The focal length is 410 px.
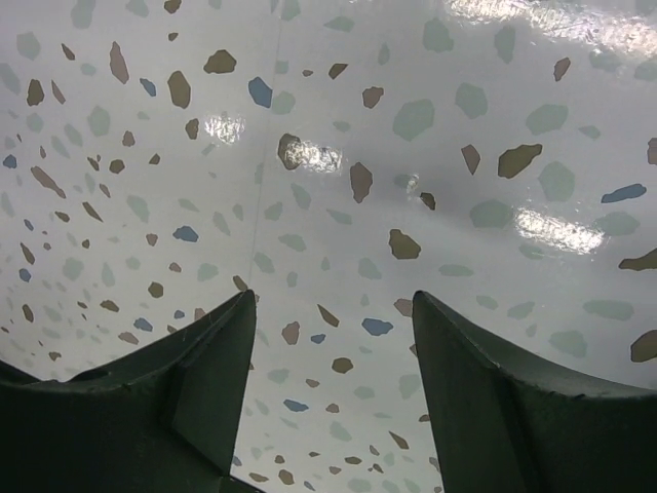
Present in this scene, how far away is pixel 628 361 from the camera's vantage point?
0.662ft

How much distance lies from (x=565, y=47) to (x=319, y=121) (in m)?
0.109

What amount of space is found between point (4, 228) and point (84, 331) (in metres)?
0.103

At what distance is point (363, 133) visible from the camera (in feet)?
0.646

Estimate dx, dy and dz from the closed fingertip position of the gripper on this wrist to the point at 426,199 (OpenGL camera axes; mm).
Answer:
(46, 44, -52)

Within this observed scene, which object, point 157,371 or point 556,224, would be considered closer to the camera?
point 157,371

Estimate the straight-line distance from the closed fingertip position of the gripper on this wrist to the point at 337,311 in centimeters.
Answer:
10.1

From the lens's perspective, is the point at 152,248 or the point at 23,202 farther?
the point at 23,202

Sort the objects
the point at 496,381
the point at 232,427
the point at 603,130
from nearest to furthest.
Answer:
1. the point at 496,381
2. the point at 232,427
3. the point at 603,130

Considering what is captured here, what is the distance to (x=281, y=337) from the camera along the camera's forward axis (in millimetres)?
273

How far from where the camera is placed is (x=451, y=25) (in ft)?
0.546

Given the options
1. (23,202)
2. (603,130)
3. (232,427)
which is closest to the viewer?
(232,427)

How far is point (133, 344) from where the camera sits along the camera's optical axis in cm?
32.9

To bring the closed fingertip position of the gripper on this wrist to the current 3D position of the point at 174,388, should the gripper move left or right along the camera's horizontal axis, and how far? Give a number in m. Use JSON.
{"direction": "left", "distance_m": 0.030}

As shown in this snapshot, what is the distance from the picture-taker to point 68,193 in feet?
0.920

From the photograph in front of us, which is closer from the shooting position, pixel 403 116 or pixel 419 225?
pixel 403 116

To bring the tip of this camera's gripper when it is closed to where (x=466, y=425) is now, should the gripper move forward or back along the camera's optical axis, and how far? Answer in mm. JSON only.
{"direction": "back", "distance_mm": 59}

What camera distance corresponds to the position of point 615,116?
16.1 centimetres

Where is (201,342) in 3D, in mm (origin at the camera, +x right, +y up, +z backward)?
(-32, -21, -96)

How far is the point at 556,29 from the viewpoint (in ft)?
0.510

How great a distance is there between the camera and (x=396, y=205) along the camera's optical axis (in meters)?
0.207

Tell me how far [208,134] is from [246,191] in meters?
0.038

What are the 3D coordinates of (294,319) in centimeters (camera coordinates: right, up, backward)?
(-2.8, -4.3, -26.2)

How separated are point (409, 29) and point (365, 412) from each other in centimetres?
23.1

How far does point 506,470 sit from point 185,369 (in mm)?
63

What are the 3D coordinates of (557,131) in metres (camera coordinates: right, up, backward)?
(0.094, 0.051, -0.170)

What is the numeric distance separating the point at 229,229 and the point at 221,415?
0.157m
